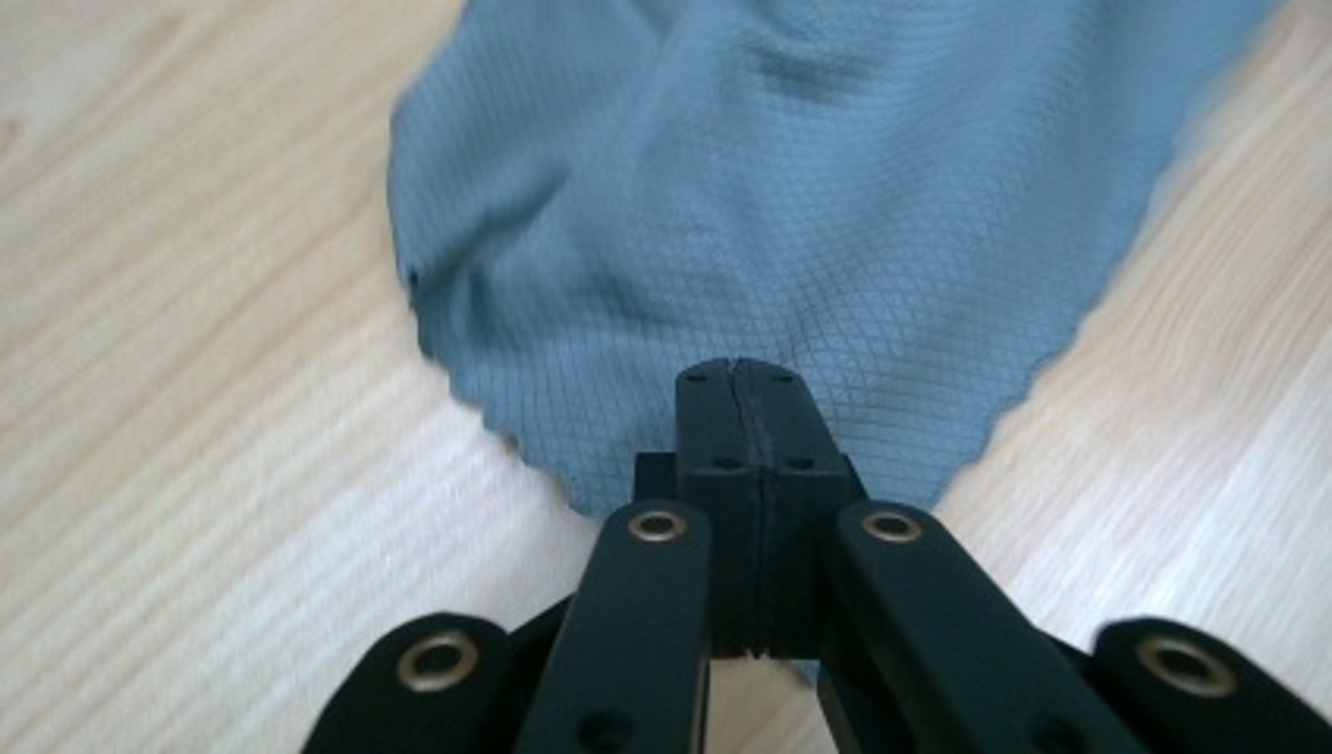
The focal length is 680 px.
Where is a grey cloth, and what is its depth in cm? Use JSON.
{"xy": [821, 186], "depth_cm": 14.5}
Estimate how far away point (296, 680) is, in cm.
12.0
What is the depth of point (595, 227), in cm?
13.5
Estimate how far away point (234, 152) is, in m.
0.17
